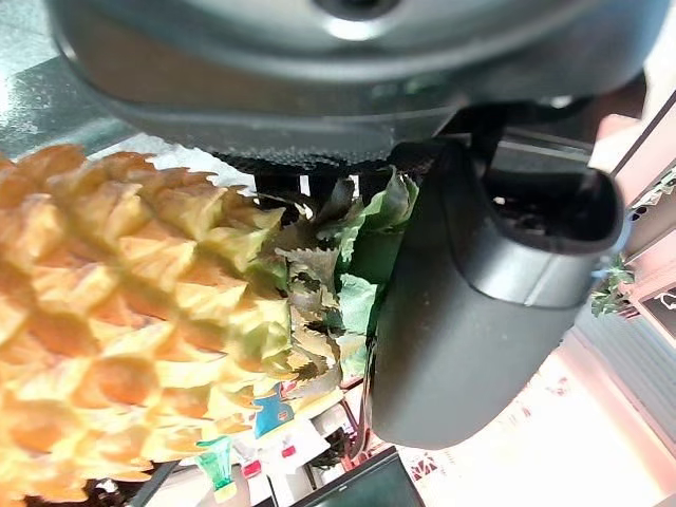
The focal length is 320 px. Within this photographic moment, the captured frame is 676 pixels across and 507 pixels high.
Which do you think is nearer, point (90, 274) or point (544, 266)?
point (544, 266)

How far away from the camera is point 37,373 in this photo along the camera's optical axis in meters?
0.081

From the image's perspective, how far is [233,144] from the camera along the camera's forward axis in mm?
62

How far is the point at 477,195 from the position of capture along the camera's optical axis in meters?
0.050

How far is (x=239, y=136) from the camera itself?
59mm

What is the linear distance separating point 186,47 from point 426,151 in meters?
0.051

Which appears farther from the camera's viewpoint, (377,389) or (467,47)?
(377,389)

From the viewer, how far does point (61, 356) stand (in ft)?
0.271

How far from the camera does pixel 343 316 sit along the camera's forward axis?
84 mm

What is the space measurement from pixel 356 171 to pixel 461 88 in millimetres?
40

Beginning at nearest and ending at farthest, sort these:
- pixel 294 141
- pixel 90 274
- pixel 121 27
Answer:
pixel 121 27 < pixel 294 141 < pixel 90 274

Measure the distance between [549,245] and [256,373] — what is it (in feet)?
0.262

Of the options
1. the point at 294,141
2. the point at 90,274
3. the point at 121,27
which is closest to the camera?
the point at 121,27

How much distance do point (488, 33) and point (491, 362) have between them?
0.180 feet

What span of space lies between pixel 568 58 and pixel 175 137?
0.213 feet

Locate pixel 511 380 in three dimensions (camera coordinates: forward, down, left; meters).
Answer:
(0.069, 0.024, -0.034)

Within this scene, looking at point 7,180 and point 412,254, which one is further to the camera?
point 7,180

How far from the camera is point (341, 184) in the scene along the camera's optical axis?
88mm

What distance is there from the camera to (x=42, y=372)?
0.081 metres

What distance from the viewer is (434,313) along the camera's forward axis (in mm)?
60

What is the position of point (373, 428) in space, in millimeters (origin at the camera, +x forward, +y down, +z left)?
(90, 45, -6)

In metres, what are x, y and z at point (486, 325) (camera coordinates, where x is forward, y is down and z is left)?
(0.056, 0.010, -0.023)

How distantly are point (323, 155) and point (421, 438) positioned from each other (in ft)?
0.253
